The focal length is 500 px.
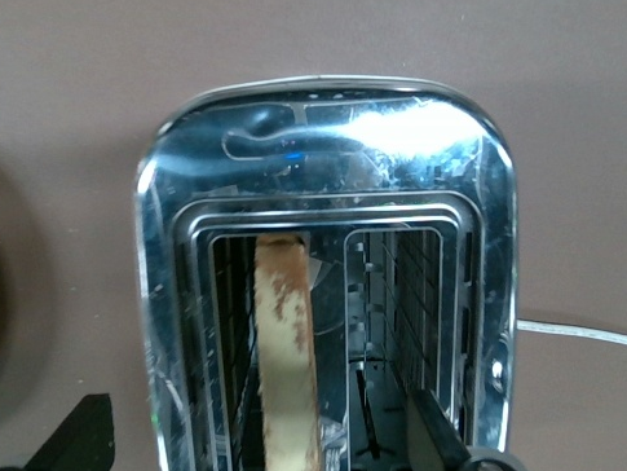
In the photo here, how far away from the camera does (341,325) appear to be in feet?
0.665

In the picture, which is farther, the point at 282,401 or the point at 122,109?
the point at 122,109

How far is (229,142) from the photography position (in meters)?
0.184

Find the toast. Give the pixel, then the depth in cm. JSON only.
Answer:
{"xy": [287, 372], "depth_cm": 18.1}

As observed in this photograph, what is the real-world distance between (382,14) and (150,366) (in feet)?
0.887

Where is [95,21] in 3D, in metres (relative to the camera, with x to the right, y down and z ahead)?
(-0.153, -0.149, 0.336)

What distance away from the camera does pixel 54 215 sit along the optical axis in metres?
0.370

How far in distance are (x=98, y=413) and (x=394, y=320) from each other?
9.49 inches

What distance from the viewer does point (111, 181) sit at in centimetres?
36.5

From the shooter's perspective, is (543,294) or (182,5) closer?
(182,5)

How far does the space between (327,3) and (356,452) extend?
0.928ft

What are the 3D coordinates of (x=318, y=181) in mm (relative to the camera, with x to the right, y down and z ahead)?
(2, -20, 186)

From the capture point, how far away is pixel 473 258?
0.655ft

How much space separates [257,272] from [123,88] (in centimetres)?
23.5

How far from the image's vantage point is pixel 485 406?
0.218m

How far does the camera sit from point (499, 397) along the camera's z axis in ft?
0.712

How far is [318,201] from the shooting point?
0.616 ft

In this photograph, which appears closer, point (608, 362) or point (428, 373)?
point (428, 373)
